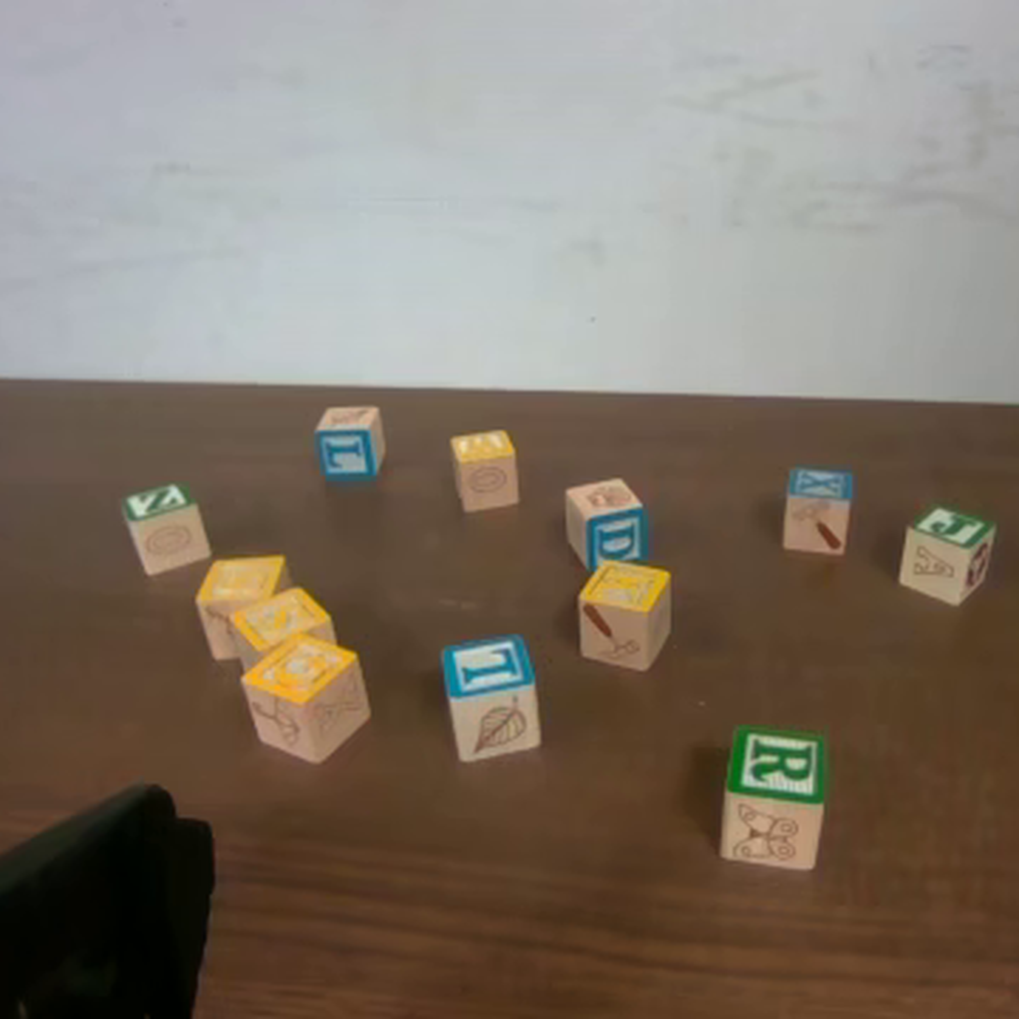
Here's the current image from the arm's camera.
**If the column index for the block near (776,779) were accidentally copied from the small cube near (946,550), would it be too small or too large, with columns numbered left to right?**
too large

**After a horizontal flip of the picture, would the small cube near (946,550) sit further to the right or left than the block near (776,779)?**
left

